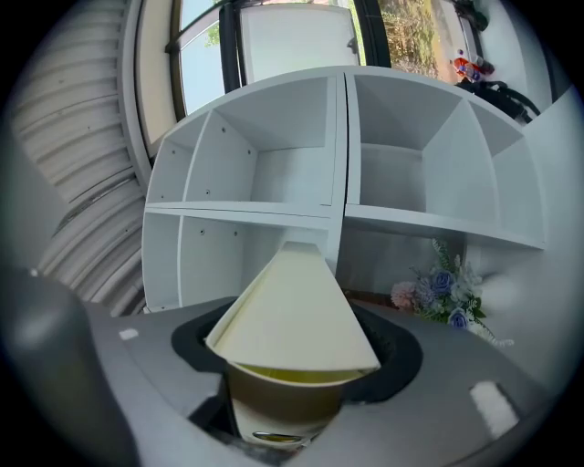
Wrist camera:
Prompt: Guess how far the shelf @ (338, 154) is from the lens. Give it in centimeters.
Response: Maybe 16 cm.

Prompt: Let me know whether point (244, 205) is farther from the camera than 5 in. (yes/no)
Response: yes

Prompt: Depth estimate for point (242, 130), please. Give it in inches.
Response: Point (242, 130) sits about 13 in away.

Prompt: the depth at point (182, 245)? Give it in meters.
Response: It's roughly 0.25 m from the lens.

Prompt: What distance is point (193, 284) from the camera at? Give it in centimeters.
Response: About 28 cm.

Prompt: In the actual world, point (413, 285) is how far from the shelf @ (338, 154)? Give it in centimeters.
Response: ~30 cm

